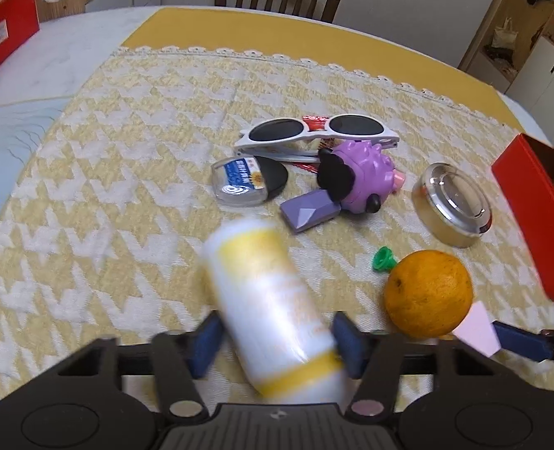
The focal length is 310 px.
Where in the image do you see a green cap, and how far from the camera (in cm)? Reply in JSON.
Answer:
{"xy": [384, 259], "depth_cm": 19.2}

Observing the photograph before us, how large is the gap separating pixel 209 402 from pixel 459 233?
20.8cm

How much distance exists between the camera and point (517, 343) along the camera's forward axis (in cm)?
15.0

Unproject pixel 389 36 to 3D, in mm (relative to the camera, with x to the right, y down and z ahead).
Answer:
(445, -764, 1015)

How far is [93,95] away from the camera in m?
0.254

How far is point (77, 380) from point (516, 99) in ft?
9.311

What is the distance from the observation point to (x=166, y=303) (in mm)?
161

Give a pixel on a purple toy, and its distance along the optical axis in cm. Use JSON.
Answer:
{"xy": [357, 174], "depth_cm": 19.1}

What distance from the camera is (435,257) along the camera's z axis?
156 millimetres

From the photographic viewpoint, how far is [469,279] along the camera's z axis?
5.88 inches

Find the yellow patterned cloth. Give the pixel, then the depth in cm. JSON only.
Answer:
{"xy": [115, 174], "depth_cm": 20.4}

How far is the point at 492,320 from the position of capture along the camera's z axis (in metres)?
0.190

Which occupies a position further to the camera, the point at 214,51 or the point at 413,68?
the point at 413,68

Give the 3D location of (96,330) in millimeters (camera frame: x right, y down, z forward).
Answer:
(-101, 57, 144)

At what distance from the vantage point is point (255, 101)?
0.276 meters

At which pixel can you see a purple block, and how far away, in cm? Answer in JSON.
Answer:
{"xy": [310, 211], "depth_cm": 19.6}

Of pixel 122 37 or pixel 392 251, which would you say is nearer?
pixel 392 251

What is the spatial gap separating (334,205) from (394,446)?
16.8 centimetres

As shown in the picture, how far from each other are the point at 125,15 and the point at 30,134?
1.042 feet

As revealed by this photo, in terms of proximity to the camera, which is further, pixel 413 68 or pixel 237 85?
pixel 413 68

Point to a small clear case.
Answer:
(241, 178)

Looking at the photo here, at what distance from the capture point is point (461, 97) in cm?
39.8
